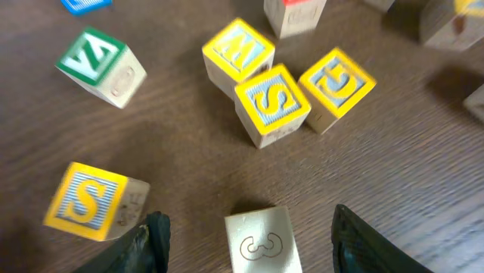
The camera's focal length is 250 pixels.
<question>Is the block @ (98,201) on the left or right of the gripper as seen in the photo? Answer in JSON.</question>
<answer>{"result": "left"}</answer>
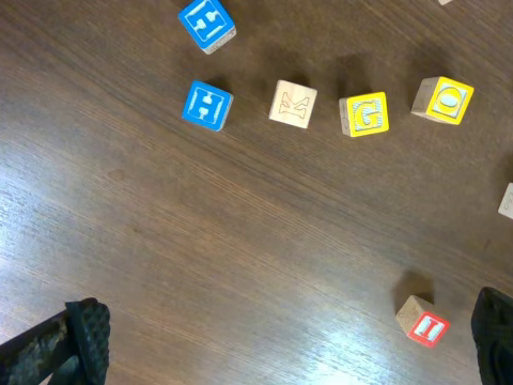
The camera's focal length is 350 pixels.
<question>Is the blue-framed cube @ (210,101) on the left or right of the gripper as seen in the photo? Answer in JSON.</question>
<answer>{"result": "left"}</answer>
